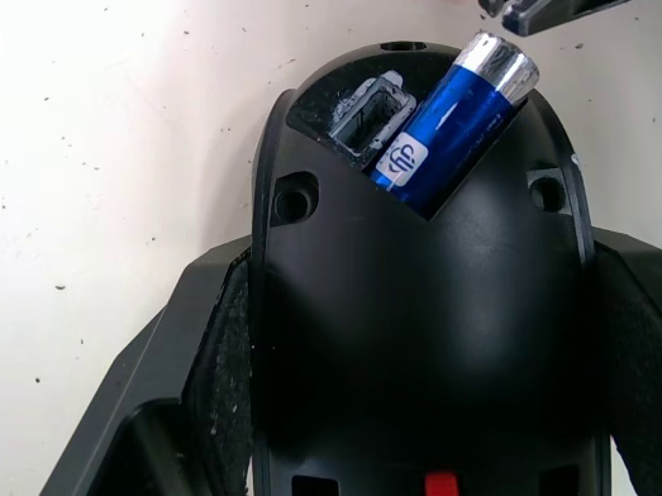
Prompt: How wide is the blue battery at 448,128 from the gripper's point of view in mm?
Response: 12 mm.

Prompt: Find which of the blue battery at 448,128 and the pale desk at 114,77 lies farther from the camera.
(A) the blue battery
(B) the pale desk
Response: B

